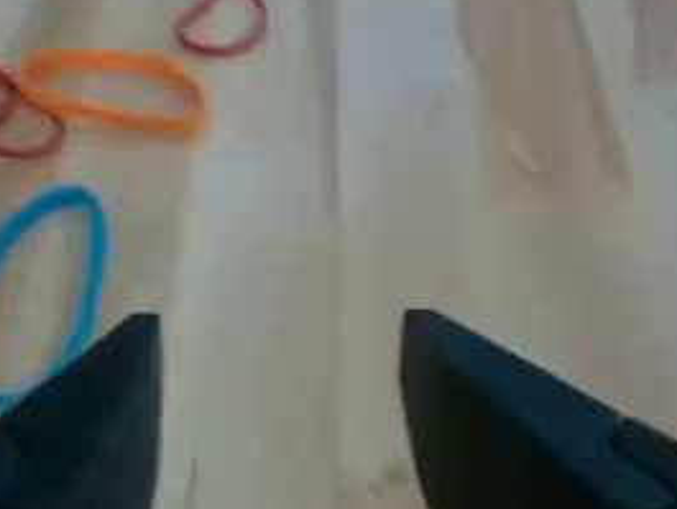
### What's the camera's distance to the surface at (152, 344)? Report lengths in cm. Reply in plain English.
Along the camera's viewing axis, the surface at (152, 344) is 9.4 centimetres out.

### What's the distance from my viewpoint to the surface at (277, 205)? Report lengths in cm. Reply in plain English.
Relative to the camera, the surface at (277, 205) sits at a depth of 25.2 centimetres.

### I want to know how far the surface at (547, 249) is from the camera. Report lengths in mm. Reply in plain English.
The surface at (547, 249) is at a depth of 245 millimetres.

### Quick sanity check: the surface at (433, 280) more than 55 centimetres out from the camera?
no

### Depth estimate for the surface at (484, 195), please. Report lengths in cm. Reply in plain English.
The distance between the lens and the surface at (484, 195) is 25.7 centimetres.

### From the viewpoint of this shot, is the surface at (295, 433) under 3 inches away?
no

